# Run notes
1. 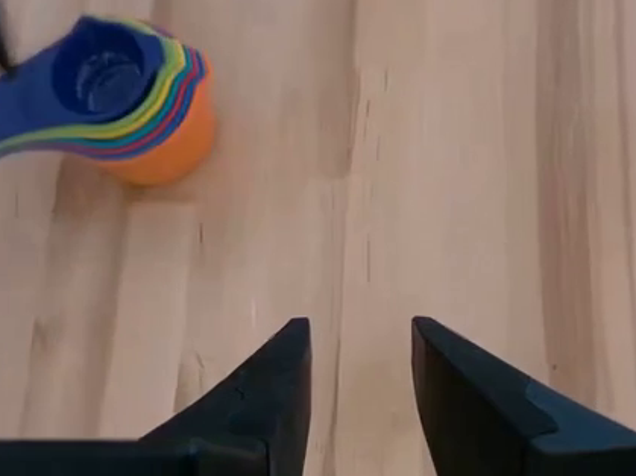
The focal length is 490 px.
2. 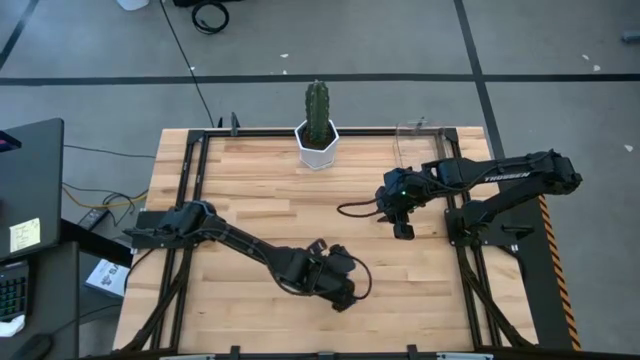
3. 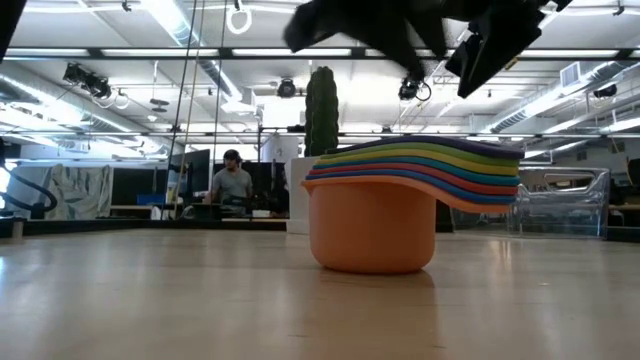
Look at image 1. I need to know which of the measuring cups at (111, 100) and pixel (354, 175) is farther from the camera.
pixel (354, 175)

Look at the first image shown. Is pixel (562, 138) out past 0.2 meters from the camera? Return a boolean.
True

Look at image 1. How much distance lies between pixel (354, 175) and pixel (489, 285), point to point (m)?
0.102

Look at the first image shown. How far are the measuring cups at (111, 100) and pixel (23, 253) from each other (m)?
0.124

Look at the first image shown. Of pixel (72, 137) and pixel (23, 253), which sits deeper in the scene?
pixel (23, 253)

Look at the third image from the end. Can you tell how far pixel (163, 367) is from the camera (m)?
0.282

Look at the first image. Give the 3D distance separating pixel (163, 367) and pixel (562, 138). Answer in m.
0.272

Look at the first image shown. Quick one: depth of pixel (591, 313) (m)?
0.273

